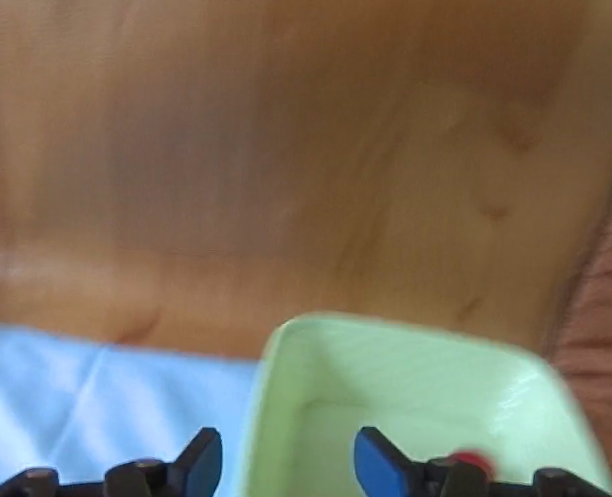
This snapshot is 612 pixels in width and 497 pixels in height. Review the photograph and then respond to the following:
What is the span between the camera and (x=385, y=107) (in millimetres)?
287

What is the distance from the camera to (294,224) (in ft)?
1.089

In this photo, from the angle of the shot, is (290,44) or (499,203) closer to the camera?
(290,44)

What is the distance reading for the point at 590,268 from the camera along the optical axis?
336 millimetres

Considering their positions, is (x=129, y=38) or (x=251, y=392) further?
(x=251, y=392)

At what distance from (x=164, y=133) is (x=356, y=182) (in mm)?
124

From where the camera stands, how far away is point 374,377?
29.6cm

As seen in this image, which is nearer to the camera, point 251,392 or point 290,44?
point 290,44

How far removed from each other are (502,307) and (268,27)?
0.262 meters

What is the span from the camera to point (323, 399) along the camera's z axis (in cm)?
29.5

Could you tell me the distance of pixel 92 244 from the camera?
0.334m

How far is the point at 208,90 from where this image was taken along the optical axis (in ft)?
0.921

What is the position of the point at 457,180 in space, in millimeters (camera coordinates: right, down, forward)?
(99, -47, 316)

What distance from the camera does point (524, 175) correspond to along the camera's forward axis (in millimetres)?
313

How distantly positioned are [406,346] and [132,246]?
197 millimetres

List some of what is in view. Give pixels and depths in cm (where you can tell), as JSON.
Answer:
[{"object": "red tomato", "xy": [473, 458]}, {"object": "light green basket", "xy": [417, 346], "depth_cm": 29.7}, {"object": "wooden panel", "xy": [216, 98], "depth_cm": 28.3}, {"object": "blue cartoon tablecloth", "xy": [15, 399], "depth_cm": 24.5}]

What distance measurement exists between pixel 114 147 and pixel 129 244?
0.238 feet

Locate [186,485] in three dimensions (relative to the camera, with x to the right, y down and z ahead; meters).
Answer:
(-0.026, 0.051, 0.096)
